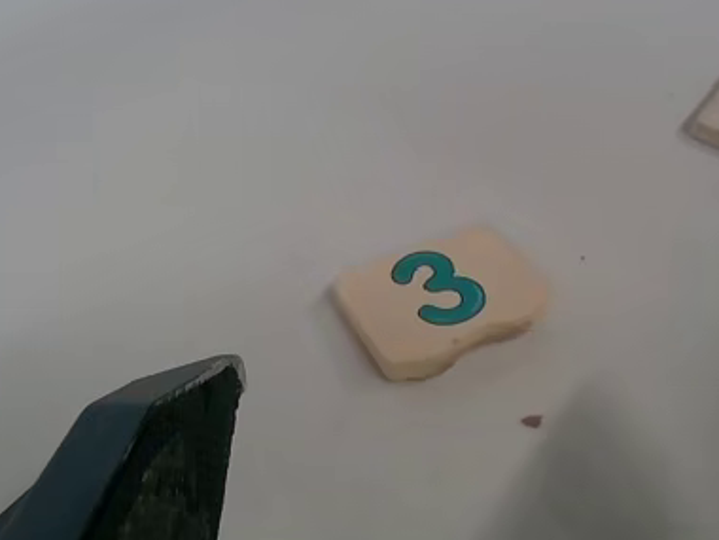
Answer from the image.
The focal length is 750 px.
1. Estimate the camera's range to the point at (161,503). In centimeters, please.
Looks like 7.4 centimeters.
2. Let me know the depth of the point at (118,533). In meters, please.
I'd estimate 0.064 meters.
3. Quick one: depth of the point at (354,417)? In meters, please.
About 0.128 meters from the camera.
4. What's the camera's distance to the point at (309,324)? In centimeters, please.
It's about 14.3 centimeters away.
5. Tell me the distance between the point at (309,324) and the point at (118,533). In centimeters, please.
Straight line: 8.0 centimeters.
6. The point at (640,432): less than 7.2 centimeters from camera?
No.
